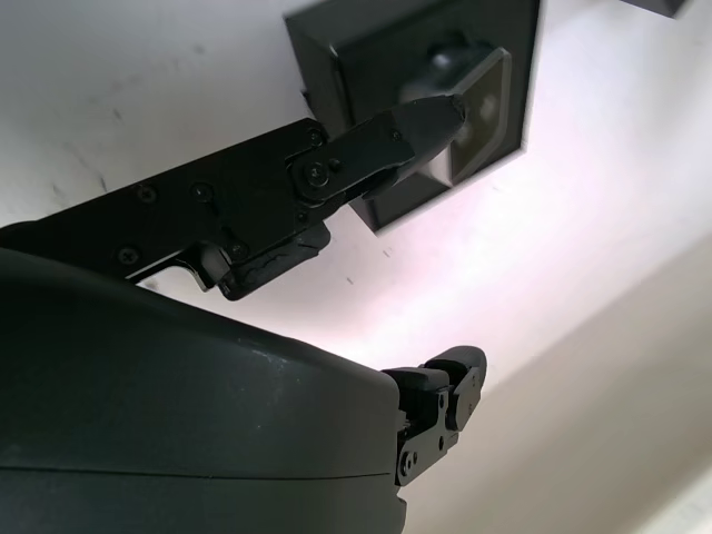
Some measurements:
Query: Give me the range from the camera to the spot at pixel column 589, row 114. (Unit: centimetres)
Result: 28.4 cm
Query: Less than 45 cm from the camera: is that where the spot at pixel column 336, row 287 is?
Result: yes
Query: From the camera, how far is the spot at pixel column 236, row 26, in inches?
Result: 5.6 in
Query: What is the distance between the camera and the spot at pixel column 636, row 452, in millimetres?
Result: 581 mm
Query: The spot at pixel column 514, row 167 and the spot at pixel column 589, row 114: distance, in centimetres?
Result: 6.3 cm
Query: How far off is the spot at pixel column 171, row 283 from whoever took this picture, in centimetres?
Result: 19.9 cm
